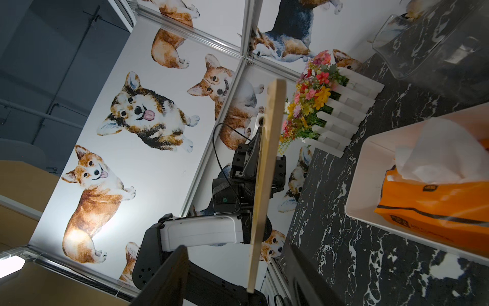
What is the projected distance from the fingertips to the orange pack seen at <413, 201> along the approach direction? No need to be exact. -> Approximately 10 cm
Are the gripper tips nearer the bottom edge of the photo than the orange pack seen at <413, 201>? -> Yes
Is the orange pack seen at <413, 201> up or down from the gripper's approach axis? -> Down
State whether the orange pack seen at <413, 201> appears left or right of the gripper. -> Right
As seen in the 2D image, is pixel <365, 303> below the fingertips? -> Yes
